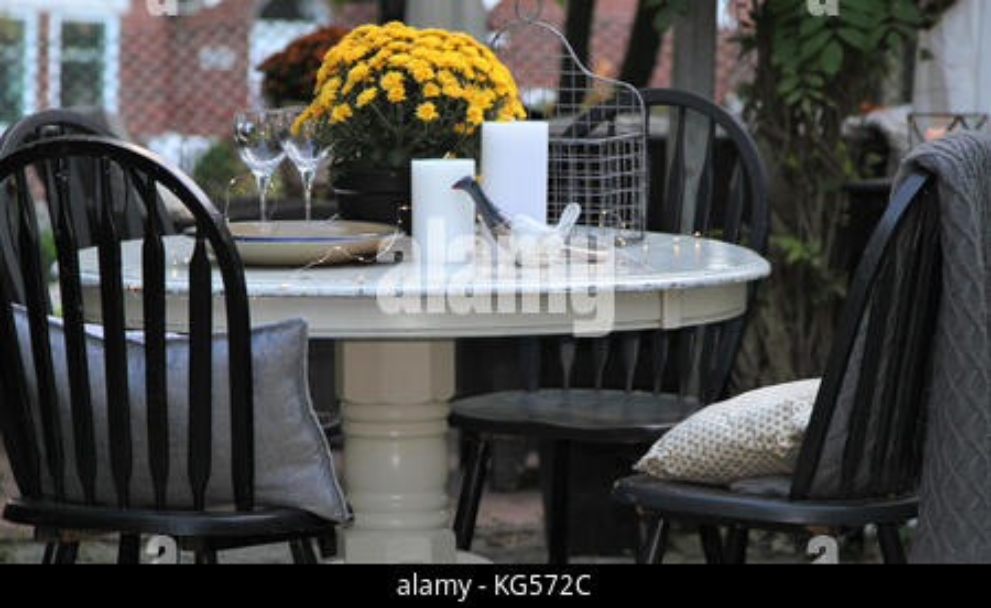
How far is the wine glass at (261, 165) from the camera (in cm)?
473.4
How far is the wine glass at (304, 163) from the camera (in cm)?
477.0
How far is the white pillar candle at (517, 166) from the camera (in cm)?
455.5
